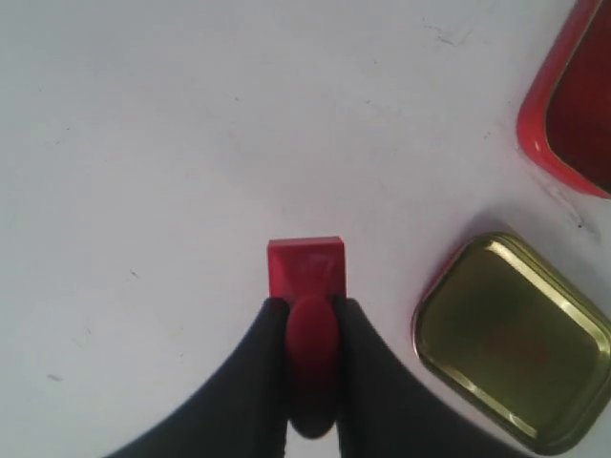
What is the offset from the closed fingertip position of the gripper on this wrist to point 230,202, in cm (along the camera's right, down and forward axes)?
(-3.8, -3.4, 11.3)

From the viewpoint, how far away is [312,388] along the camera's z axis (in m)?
0.097

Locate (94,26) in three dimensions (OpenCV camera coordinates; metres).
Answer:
(-0.097, -0.084, 0.220)

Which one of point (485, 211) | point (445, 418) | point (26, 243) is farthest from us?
point (485, 211)

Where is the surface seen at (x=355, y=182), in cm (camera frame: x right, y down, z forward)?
(2.7, -1.3, 24.5)

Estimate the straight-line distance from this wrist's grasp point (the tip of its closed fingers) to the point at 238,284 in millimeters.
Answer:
121

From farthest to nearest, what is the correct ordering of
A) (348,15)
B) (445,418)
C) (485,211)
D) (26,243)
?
1. (485,211)
2. (348,15)
3. (26,243)
4. (445,418)

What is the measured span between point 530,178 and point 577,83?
57 mm

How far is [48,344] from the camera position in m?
0.219

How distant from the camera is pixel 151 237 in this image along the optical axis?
22.6 centimetres

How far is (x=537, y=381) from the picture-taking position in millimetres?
274

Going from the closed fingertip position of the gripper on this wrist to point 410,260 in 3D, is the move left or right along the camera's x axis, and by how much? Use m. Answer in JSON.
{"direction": "right", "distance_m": 0.056}

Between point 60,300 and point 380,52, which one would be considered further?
point 380,52

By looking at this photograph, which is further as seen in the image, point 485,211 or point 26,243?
point 485,211

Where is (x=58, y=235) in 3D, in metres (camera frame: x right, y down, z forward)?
(-0.113, 0.013, 0.219)

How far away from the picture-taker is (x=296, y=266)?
0.114 meters

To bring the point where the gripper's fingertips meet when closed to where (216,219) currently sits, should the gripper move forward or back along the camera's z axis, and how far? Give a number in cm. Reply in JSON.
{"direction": "forward", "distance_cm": 11.2}

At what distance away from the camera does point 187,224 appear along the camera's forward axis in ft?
0.751

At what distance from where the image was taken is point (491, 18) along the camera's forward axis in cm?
25.7

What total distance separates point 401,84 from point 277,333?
0.185 meters

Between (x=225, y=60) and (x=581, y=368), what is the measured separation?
26.7 centimetres

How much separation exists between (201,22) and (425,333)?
19.7 centimetres

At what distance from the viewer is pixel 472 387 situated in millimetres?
264

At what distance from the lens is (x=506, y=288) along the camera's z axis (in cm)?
26.6

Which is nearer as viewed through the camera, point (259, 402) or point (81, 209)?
point (259, 402)

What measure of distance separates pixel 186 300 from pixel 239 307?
2.6 cm

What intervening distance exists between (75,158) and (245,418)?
187 mm
